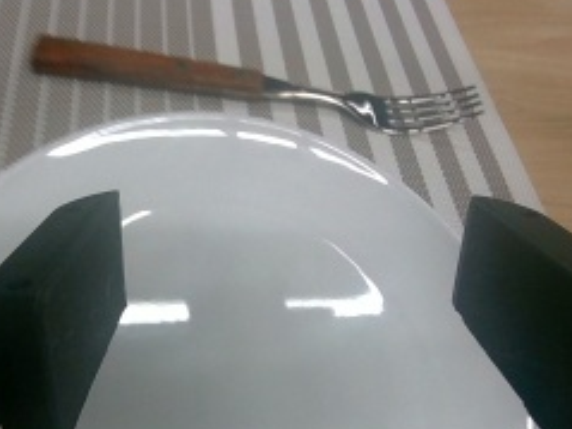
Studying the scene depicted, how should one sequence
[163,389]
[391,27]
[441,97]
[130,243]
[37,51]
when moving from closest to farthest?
[163,389]
[130,243]
[37,51]
[441,97]
[391,27]

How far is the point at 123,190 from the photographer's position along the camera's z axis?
0.186m

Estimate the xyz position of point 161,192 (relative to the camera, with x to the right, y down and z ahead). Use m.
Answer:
(-0.047, -0.008, 0.193)

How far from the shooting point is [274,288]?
18.9cm

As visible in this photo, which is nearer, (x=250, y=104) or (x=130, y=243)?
(x=130, y=243)

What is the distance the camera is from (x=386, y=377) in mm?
183

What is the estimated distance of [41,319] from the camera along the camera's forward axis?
0.064 metres

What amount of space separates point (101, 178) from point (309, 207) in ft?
0.265

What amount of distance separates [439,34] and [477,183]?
0.106 meters

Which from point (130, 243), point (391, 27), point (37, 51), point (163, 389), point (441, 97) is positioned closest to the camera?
point (163, 389)

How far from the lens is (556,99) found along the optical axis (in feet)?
1.011

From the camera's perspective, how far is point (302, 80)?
0.255 meters

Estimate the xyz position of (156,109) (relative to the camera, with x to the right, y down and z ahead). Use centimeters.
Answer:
(-5.6, -4.5, 21.9)

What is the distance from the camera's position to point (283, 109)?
0.789ft

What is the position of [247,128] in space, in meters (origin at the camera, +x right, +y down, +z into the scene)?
(-0.016, -0.034, 0.205)

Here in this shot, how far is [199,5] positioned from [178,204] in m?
0.124

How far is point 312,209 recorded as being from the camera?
0.209m

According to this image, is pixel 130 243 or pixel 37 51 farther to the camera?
pixel 37 51

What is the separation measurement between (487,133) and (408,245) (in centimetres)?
10.3

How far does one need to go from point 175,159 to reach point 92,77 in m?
0.059

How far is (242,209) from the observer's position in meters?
0.202

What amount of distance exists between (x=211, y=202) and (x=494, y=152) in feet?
0.495

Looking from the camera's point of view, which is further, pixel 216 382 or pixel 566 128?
pixel 566 128
